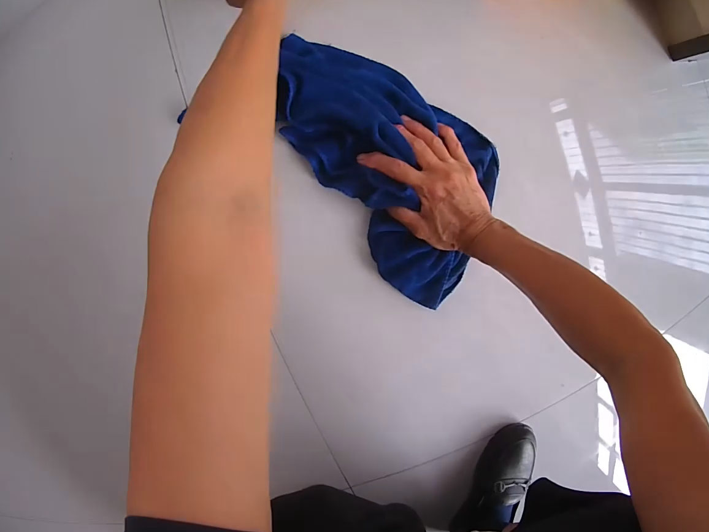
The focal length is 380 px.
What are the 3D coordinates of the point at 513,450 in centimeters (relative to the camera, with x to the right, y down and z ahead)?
(20.6, 24.2, 41.8)

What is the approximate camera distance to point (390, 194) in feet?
1.117

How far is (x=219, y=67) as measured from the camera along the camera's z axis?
0.211 meters

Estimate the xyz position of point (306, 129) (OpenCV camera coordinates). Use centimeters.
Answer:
(-4.7, -13.2, 34.6)

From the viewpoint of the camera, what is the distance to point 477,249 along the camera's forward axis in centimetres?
34.3

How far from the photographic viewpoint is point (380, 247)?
382mm

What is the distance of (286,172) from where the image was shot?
0.366m

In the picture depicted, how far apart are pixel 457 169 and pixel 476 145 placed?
0.047 meters

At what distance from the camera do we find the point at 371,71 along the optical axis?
1.145 ft

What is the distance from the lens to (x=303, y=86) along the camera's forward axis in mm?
335

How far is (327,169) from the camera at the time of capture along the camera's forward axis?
1.183ft

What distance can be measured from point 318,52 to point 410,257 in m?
0.231

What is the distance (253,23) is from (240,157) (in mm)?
118

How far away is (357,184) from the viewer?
0.356m

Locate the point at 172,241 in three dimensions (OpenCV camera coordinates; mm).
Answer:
(-87, -11, 164)
